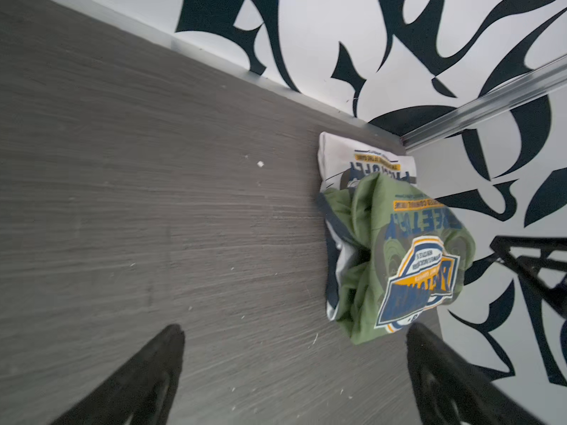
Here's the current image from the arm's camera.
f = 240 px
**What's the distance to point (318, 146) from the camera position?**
Approx. 37.9 cm

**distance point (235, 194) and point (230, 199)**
Approx. 0.8 cm

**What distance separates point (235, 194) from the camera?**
Approx. 27.0 cm

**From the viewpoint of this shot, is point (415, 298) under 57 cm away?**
Yes

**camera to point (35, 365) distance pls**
Approx. 16.0 cm

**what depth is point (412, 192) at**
Approx. 30.5 cm

